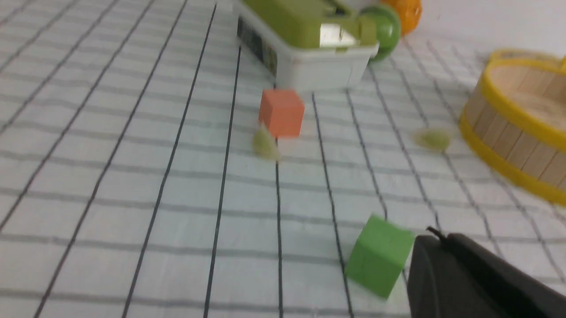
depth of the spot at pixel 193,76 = 491 millimeters
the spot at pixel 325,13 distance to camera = 469 millimeters
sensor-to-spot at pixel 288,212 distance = 335 millimeters
